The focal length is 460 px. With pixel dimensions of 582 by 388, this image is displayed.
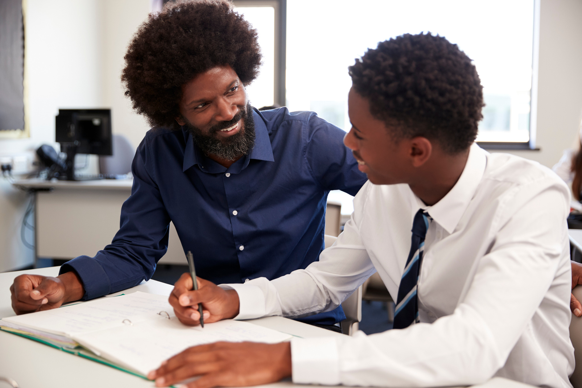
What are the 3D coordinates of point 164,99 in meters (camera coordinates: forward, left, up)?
(1.44, 0.40, 0.30)

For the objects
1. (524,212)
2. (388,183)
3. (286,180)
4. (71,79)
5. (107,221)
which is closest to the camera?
(524,212)

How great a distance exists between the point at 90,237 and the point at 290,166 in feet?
8.73

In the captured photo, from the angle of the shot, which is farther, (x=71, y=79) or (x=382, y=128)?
(x=71, y=79)

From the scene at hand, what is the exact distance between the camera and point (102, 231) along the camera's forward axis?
3539mm

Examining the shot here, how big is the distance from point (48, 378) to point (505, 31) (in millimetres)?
5263

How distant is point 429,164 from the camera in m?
0.86

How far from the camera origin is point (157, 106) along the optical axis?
1459 mm

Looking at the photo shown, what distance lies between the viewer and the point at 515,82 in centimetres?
490

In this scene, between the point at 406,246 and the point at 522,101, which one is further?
the point at 522,101

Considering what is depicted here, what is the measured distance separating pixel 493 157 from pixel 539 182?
0.47 ft

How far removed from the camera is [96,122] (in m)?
3.73

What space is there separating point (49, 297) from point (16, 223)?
10.9 feet

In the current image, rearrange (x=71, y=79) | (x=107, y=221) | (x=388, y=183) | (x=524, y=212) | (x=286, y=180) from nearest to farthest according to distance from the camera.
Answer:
(x=524, y=212)
(x=388, y=183)
(x=286, y=180)
(x=107, y=221)
(x=71, y=79)

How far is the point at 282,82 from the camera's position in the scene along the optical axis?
5.21 metres

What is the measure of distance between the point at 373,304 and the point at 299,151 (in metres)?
2.35

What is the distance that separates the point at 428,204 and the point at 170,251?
2672mm

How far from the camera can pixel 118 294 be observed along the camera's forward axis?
3.90ft

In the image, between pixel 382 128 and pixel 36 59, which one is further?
pixel 36 59

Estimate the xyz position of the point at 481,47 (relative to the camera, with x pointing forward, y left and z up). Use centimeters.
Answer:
(482, -202, 155)

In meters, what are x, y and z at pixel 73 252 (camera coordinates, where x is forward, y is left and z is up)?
(3.60, 1.72, -0.47)

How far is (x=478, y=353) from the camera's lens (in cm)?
67

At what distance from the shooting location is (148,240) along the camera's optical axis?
4.47 ft
